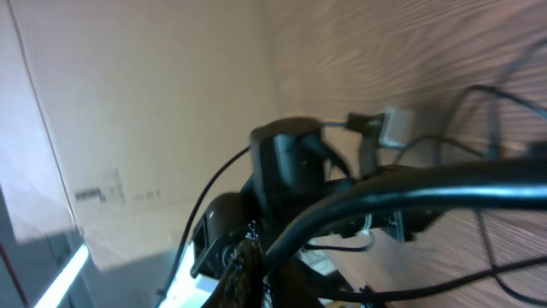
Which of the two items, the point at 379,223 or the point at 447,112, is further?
the point at 447,112

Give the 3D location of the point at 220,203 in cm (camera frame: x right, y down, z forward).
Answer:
(-5.3, 5.2, 28.8)

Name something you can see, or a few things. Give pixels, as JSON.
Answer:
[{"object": "strand", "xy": [410, 192]}]

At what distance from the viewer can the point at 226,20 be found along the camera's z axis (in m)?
0.838

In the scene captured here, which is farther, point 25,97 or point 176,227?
point 176,227

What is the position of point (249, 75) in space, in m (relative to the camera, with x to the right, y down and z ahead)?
(-0.070, -0.247, 0.889)

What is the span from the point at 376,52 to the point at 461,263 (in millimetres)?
290

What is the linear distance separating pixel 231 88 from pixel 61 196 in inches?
24.38

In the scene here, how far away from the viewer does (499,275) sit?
282mm

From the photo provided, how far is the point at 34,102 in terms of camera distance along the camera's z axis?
770 millimetres

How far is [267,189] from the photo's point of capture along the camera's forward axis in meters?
0.254

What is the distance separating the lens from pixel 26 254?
2.966 metres

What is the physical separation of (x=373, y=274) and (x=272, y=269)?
53.7cm

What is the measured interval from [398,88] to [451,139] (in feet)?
0.318

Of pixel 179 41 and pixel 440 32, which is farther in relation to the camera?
pixel 179 41

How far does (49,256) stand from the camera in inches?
126.53

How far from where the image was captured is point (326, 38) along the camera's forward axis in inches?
20.10

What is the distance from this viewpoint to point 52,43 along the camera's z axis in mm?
750
